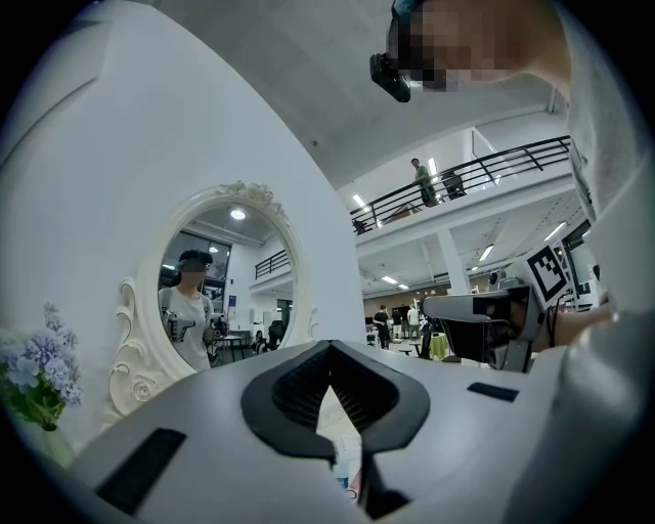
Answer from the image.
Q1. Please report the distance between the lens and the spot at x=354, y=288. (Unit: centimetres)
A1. 102 cm

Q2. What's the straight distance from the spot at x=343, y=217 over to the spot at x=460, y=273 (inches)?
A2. 84 in

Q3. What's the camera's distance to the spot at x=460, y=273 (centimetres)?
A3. 197 cm

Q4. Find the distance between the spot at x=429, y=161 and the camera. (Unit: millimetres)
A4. 3374 mm

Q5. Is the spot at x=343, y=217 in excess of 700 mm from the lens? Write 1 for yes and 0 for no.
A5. 1

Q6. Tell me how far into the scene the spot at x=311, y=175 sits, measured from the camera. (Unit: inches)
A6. 38 in

